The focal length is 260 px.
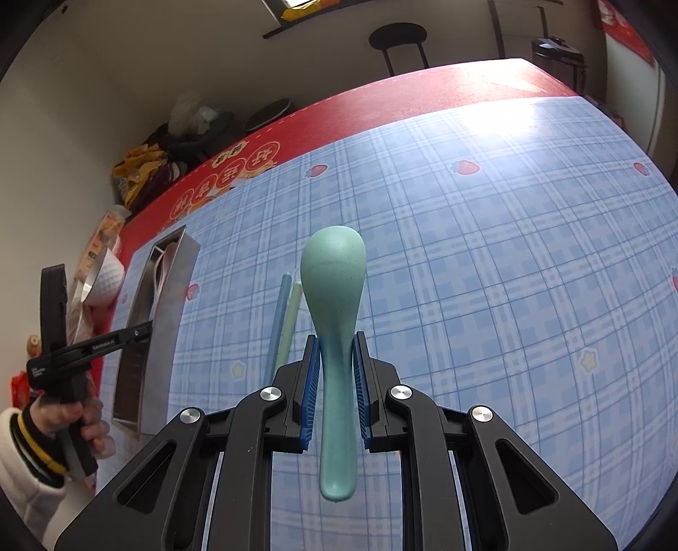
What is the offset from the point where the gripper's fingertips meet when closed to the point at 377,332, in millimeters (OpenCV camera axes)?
(30, 0, 57)

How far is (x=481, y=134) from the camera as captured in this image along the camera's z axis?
0.23 meters

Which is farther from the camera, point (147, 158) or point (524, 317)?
point (147, 158)

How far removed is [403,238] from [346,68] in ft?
3.61

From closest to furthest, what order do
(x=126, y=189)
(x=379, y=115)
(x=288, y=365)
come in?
1. (x=288, y=365)
2. (x=379, y=115)
3. (x=126, y=189)

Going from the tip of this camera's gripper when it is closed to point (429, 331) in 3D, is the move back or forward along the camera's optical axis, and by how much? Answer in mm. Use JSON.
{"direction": "forward", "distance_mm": 42}

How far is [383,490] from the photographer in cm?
12.9

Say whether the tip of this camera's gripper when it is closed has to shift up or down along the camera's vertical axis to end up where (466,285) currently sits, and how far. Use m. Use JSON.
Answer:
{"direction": "up", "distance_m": 0.034}

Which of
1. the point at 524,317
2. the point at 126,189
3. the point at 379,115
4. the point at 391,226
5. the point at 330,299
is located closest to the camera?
the point at 330,299

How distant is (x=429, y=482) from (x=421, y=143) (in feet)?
1.03

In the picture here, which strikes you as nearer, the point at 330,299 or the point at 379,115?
the point at 330,299

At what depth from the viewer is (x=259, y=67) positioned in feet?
2.70

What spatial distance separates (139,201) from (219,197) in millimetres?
588

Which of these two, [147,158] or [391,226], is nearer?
[391,226]

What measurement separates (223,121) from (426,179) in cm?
104.0

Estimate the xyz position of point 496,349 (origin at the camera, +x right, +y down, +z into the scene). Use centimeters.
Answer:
(10.7, 4.5, 14.5)

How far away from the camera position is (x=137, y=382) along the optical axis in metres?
0.27

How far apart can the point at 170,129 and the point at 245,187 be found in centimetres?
91.4

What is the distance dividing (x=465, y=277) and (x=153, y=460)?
202mm

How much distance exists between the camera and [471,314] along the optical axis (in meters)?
0.16

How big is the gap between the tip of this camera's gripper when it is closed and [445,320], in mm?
87

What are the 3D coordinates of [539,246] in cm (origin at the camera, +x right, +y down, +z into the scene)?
(16.2, -2.8, 15.9)

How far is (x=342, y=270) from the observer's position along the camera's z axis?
126 mm

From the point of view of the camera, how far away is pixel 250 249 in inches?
11.43

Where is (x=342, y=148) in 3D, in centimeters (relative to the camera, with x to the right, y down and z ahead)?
(1.0, -17.7, 31.8)

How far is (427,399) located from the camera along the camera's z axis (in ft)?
0.24

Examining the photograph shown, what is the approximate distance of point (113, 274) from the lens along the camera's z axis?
424 mm
